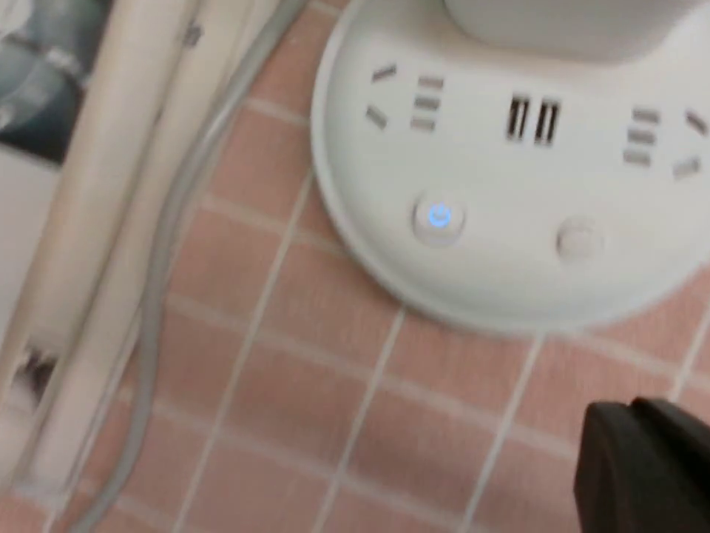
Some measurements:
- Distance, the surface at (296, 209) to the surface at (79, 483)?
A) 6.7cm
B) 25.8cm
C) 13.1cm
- C)
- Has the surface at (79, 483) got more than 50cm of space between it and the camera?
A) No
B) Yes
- A)
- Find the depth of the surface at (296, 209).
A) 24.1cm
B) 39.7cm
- A)
